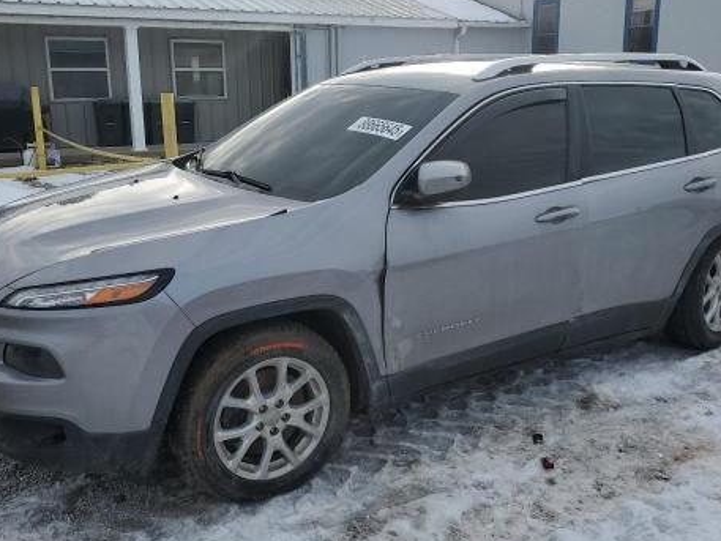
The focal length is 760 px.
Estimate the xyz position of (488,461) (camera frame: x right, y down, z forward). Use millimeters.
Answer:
(575, 861, 3436)

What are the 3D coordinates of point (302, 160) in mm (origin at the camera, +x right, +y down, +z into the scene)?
(-274, -516, 3566)

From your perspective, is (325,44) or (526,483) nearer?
(526,483)

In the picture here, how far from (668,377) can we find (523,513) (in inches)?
69.5

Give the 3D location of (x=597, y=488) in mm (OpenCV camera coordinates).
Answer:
(1003, 924, 3239)

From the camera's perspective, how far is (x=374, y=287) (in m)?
3.13

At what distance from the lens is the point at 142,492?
10.4ft

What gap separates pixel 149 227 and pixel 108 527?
46.6 inches

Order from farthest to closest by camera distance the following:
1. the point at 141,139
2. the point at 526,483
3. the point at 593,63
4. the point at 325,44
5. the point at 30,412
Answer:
the point at 325,44 > the point at 141,139 > the point at 593,63 > the point at 526,483 > the point at 30,412

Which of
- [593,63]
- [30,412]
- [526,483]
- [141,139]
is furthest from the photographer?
[141,139]

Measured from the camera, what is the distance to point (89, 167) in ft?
43.3

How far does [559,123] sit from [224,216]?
1763 mm

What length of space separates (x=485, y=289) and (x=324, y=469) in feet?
3.54

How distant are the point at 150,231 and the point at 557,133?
2.03 meters

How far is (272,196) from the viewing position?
332cm

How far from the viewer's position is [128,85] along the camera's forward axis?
15616 millimetres

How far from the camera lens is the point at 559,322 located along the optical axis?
12.4ft

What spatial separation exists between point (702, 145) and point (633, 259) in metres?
0.93

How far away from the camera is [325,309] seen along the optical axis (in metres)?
3.05

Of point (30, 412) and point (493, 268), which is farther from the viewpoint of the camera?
point (493, 268)

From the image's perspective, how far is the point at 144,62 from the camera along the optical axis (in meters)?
17.0

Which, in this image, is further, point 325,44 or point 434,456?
point 325,44

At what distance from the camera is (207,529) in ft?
9.59
